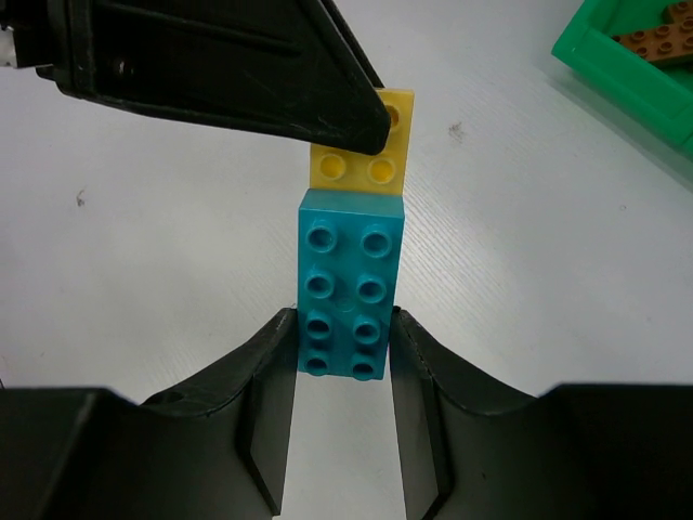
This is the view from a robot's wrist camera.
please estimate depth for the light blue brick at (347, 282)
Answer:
Roughly 134 millimetres.
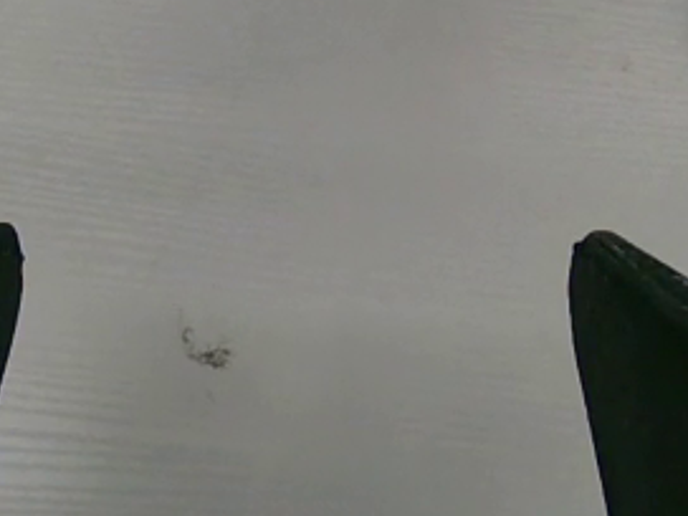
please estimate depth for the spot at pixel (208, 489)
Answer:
Roughly 312 millimetres.
